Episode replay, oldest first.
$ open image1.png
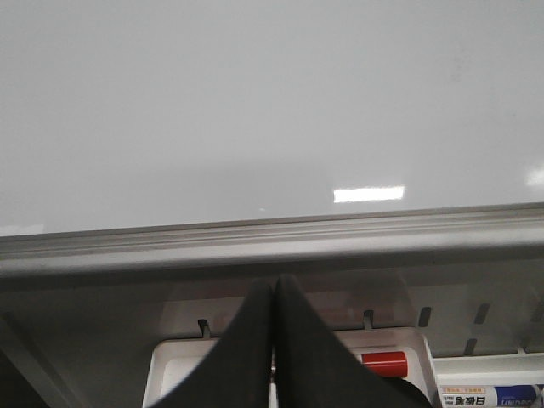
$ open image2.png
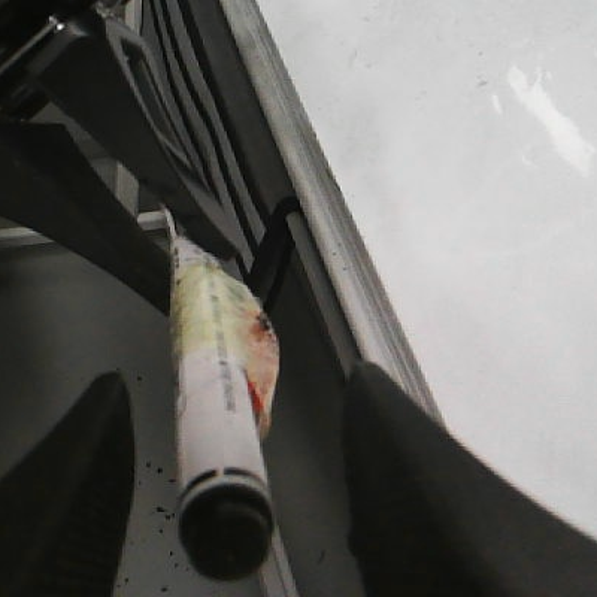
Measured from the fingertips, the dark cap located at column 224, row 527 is 2.1 cm away.
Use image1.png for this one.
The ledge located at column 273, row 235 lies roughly 8.3 cm from the fingertips.
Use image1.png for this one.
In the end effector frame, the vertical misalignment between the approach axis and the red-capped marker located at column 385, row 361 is 15.0 cm down.
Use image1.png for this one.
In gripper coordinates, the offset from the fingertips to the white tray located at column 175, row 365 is 7.4 cm to the left, 16.0 cm down and 15.3 cm forward.
